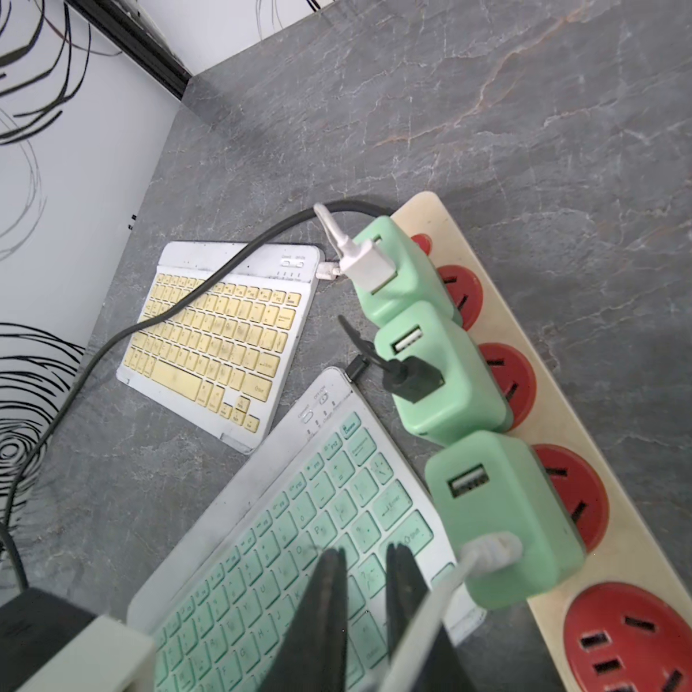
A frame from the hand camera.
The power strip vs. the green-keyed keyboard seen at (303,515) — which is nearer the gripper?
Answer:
The power strip.
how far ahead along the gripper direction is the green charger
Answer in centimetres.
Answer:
About 1.0 cm.
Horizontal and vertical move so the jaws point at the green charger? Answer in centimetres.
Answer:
Right by 3.5 cm, up by 0.4 cm.
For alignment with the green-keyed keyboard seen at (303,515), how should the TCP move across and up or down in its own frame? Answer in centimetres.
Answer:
Left by 3.8 cm, down by 9.7 cm.
